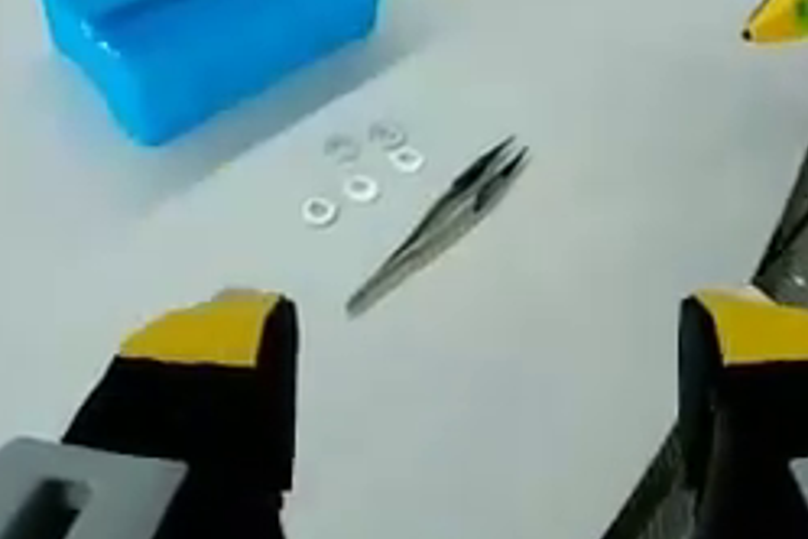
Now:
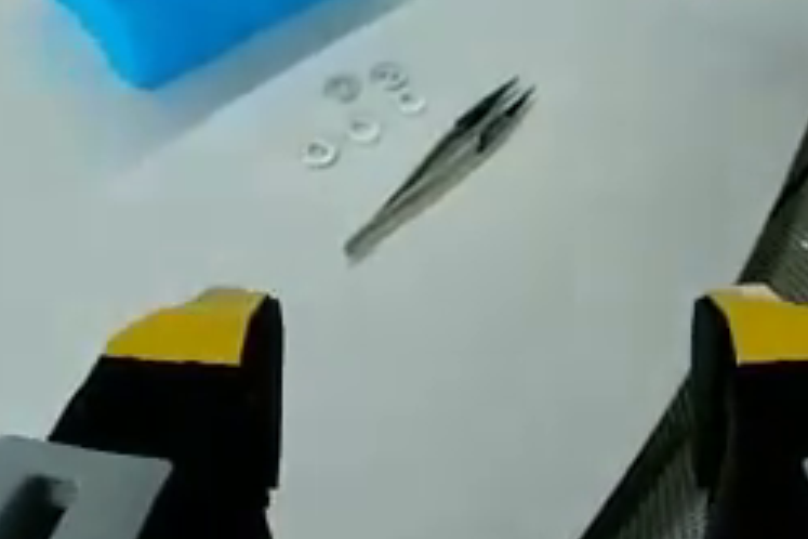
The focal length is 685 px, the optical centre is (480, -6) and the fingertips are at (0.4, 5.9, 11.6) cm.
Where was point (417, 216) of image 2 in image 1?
[416, 274]
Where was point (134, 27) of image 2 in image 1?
[140, 83]
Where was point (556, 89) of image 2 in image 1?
[549, 148]
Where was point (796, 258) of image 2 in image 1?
[787, 290]
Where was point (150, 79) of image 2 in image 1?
[156, 136]
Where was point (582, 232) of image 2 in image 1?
[574, 289]
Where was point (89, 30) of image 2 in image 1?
[94, 85]
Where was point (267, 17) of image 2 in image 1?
[269, 75]
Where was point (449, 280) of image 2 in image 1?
[447, 336]
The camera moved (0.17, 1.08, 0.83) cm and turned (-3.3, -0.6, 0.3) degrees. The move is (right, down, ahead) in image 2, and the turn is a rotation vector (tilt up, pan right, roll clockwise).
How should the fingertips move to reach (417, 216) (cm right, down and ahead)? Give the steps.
In image 1: (416, 274)
Lens distortion: too large to triangulate
Depth ≈ 24.7 cm
Right of the camera ≈ -2.4 cm
Down from the camera ≈ 8.3 cm
Offset = (right, down, depth) − fingertips = (-2.4, 8.3, 24.7) − (0.4, 5.9, 11.6) = (-2.8, 2.4, 13.1) cm
Between the fingers? no
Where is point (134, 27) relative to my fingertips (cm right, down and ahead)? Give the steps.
In image 1: (140, 83)
Lens distortion: too large to triangulate
Depth ≈ 24.8 cm
Right of the camera ≈ -13.8 cm
Down from the camera ≈ 1.3 cm
Offset = (right, down, depth) − fingertips = (-13.8, 1.3, 24.8) − (0.4, 5.9, 11.6) = (-14.2, -4.6, 13.2) cm
Between the fingers? no
